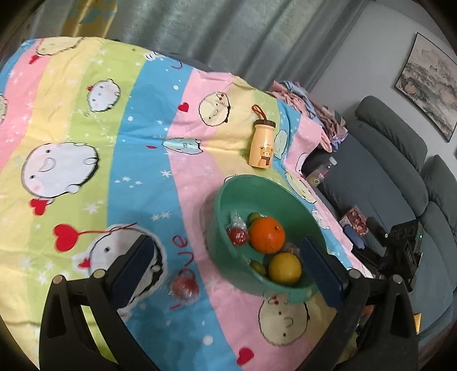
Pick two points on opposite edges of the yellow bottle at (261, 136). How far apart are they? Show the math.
Real size ~ 6.2 cm
Opposite edges: (252, 136), (274, 137)
Size in pixels = sqrt((274 - 252)**2 + (137 - 136)**2) = 22 px
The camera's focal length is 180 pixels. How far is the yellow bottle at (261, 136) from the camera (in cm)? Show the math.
Distance from the camera = focal length * real size / size in pixels = 180 * 6.2 / 22 = 50.7 cm
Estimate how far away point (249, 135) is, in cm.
50.7
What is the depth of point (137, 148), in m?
0.335
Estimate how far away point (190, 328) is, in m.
0.150
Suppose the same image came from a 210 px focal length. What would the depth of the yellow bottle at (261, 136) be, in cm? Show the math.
Distance from the camera = focal length * real size / size in pixels = 210 * 6.2 / 22 = 59.2 cm
